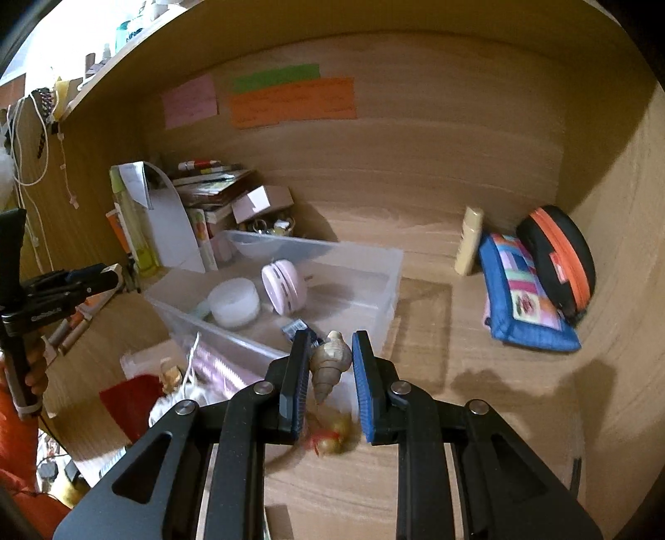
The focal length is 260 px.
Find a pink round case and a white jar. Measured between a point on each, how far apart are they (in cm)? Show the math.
Pink round case: at (284, 291), depth ~ 26.9 cm
White jar: at (233, 302), depth ~ 28.8 cm
Gap in the image plane ~ 6.7 cm
Depth gap = 28.8 - 26.9 = 1.9 cm
Distance = sqrt(gap in the image plane**2 + depth gap**2) = sqrt(6.7**2 + 1.9**2) = 7.0 cm
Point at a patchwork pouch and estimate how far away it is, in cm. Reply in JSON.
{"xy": [523, 299], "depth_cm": 20.9}
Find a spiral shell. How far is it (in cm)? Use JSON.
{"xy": [328, 362], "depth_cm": 10.6}
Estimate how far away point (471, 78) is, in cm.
21.9
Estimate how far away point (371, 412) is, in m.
0.07
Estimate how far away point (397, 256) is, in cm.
26.1
